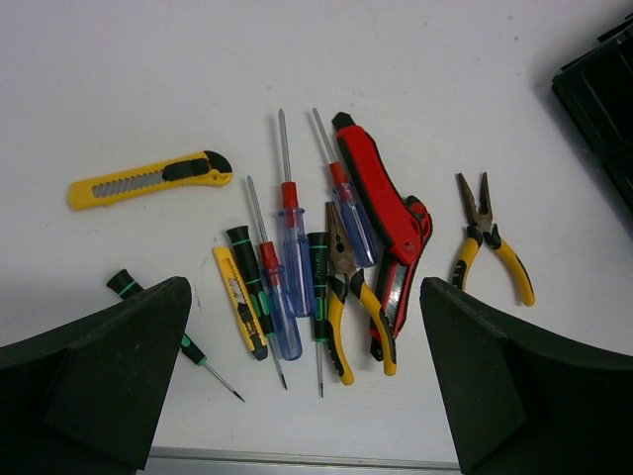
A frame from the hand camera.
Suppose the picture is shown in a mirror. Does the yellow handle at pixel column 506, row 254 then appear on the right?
no
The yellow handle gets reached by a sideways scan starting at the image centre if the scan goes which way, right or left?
right
